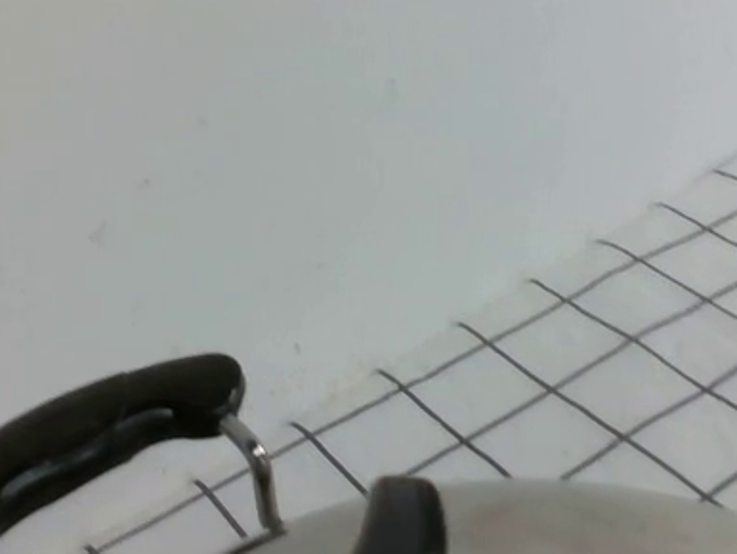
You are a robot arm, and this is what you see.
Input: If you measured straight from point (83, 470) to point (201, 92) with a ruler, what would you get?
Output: 0.167 m.
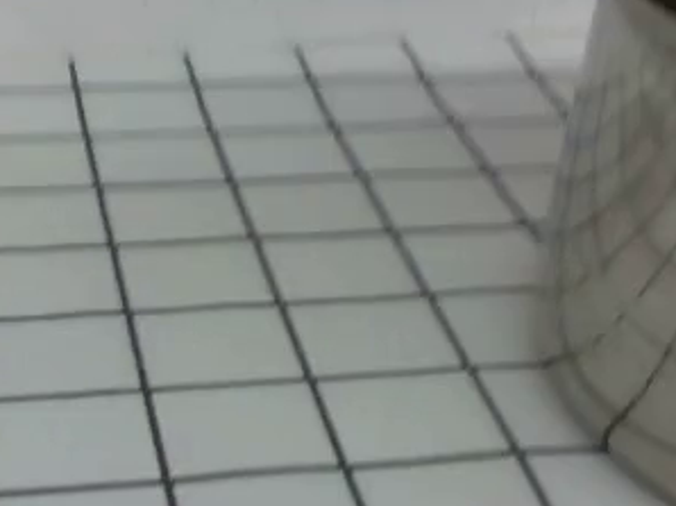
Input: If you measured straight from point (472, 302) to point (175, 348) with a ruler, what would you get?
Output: 0.098 m.
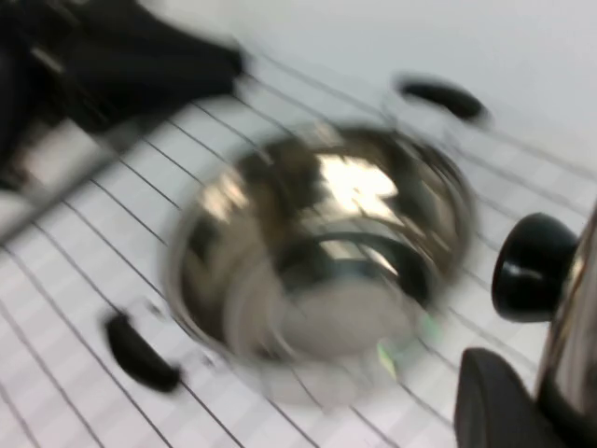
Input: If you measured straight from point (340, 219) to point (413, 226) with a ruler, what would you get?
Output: 0.067 m.
